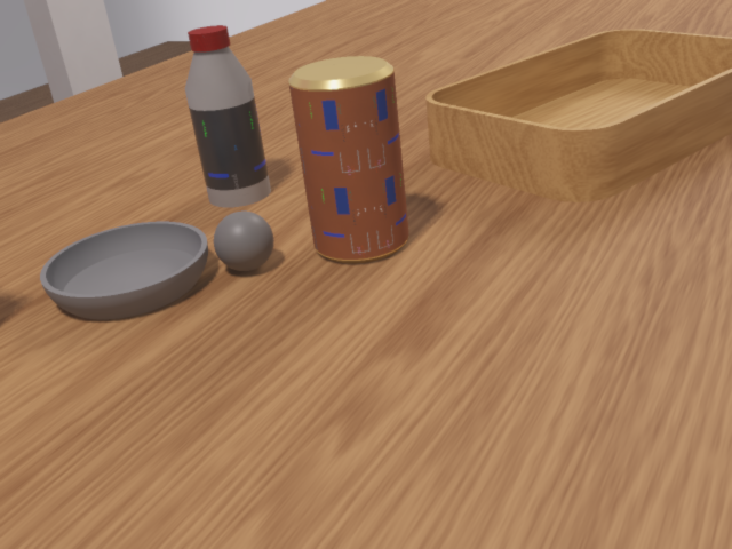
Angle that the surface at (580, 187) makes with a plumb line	0 deg
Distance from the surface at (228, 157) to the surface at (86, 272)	142 mm
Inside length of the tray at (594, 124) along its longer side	278 mm
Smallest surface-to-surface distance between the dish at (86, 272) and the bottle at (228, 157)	73 mm
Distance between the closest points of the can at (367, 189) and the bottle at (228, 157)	96 mm
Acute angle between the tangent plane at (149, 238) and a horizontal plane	69 deg
